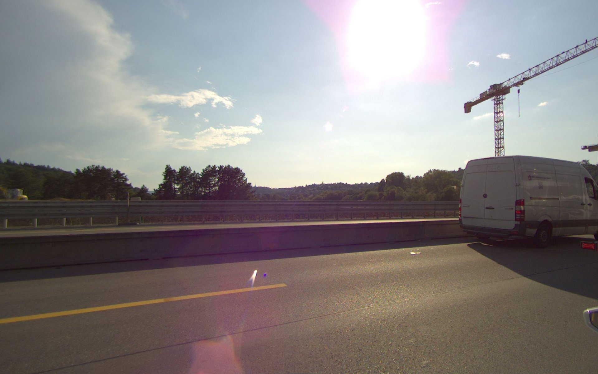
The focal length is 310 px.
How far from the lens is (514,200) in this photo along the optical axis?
8414 mm

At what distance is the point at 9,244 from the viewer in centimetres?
572

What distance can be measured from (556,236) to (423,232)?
472 centimetres

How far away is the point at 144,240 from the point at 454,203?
8.65m

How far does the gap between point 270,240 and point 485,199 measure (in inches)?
241

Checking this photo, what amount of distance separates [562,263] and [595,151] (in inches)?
96.4

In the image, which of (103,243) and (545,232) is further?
(545,232)

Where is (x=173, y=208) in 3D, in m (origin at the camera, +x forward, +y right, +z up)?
(15.41, -6.45, -0.93)

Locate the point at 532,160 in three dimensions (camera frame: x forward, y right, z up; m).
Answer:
(9.03, 6.80, 0.80)

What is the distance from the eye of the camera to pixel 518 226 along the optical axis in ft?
27.8

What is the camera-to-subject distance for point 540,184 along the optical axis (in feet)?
29.6

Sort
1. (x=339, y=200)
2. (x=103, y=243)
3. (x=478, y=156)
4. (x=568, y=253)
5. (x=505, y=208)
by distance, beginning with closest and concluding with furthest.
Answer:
1. (x=103, y=243)
2. (x=568, y=253)
3. (x=505, y=208)
4. (x=478, y=156)
5. (x=339, y=200)

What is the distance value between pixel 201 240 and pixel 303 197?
37.8ft

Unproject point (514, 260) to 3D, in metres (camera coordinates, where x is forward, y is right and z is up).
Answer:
(6.75, 4.69, -1.51)

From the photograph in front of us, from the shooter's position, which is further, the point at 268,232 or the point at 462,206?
the point at 462,206

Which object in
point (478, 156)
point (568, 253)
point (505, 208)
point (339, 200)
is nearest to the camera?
point (568, 253)

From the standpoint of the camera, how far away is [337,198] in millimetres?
19242

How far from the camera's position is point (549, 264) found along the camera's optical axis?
6.55 meters

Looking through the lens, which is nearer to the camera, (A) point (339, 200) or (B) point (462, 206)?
(B) point (462, 206)

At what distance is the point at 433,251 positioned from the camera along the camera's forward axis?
25.1ft

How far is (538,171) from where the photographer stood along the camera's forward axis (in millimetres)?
9062

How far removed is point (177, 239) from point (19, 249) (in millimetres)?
2731

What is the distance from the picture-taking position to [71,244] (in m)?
6.14
